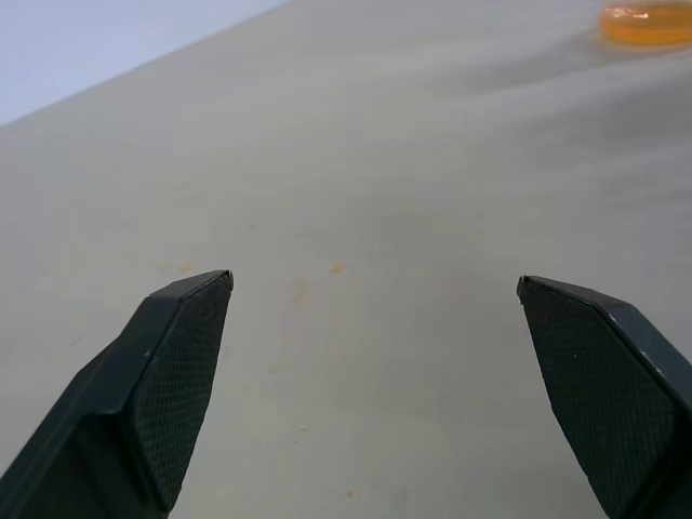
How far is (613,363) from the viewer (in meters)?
0.067

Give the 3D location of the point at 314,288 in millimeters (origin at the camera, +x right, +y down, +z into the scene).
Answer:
(-17, 14, 222)

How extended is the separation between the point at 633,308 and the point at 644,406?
0.063 ft

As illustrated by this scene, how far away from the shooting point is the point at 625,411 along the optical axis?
0.213 ft

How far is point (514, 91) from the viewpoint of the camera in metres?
0.321

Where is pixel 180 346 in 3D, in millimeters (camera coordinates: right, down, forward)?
(-28, 14, 70)

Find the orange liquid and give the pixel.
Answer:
[648, 23]

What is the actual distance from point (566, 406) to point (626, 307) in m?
0.022

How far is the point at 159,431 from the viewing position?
6.4 cm

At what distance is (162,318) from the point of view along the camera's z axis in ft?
0.226

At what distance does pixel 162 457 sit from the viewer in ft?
0.213

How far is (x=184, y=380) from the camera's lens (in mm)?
72

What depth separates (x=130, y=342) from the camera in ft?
0.211
